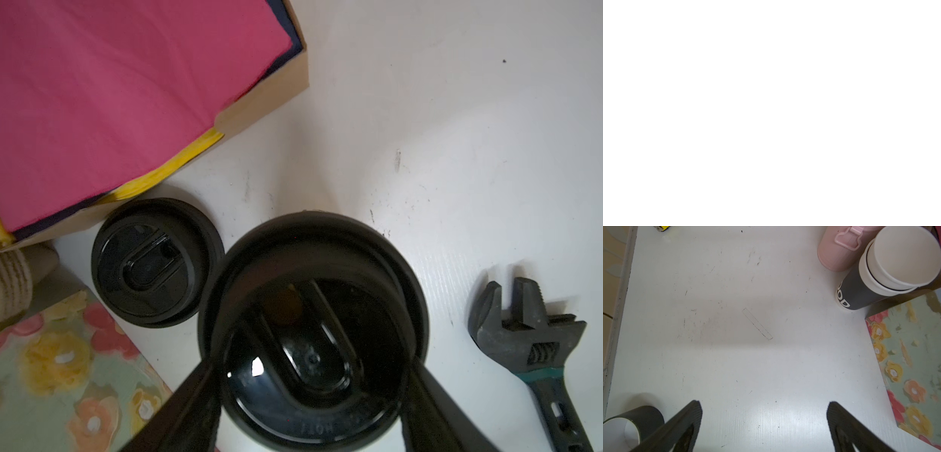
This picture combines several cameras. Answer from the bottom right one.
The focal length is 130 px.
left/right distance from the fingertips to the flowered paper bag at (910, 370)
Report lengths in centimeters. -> right: 24.0 cm
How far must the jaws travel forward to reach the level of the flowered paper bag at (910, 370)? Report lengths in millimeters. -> 102 mm
